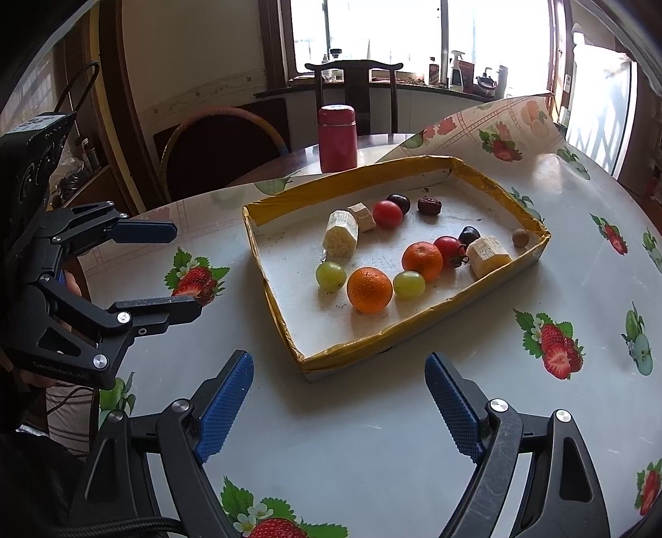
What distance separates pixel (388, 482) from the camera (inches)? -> 4.5 in
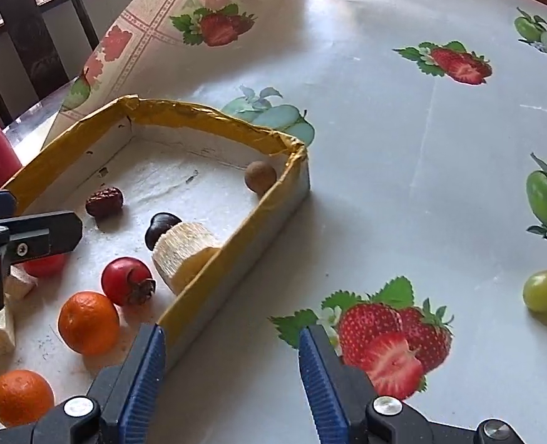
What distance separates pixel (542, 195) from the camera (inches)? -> 8.8 in
